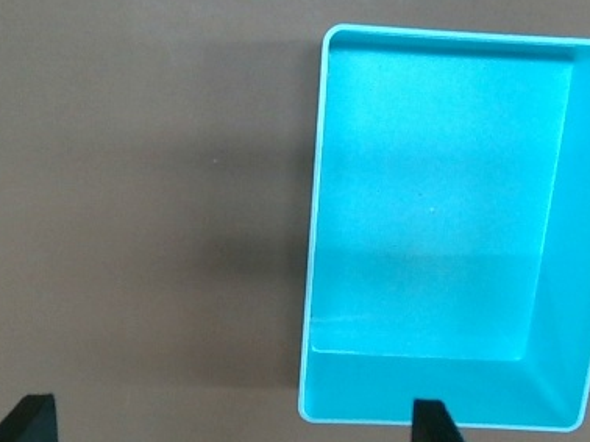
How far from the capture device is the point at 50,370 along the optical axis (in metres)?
0.599

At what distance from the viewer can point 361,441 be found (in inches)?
24.84

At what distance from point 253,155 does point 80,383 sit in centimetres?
29.0

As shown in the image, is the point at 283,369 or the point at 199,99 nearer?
the point at 199,99

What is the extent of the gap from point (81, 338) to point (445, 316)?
35.5cm

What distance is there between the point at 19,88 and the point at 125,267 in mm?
188

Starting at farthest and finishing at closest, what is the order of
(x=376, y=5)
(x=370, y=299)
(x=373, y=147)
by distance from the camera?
(x=370, y=299) → (x=373, y=147) → (x=376, y=5)

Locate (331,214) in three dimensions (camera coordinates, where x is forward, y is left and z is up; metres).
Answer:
(0.562, -0.034, 0.006)

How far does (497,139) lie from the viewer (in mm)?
547

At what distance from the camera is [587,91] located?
51.0 cm

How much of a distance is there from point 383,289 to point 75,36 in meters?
0.362

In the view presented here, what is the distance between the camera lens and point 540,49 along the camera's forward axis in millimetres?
516

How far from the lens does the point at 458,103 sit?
1.759 ft

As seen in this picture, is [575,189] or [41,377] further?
[41,377]

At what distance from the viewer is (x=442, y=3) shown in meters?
0.512

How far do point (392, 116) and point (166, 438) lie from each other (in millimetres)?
393

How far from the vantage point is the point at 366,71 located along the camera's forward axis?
525 millimetres

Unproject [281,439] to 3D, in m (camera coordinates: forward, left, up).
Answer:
(0.628, 0.014, -0.223)

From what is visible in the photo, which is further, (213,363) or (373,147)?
(213,363)

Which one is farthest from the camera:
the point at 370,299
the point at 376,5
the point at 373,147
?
the point at 370,299

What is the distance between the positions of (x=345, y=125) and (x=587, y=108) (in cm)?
20.4

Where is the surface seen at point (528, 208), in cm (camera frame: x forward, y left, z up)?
(56.6, -21.7, 1.2)

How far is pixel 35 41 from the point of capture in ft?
1.672
